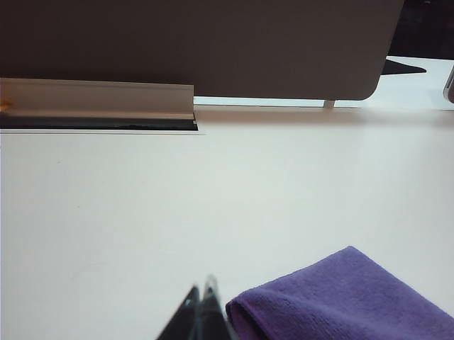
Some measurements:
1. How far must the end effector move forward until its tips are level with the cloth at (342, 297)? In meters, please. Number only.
0.113
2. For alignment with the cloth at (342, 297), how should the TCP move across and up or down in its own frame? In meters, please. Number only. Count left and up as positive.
[-0.096, -0.134]
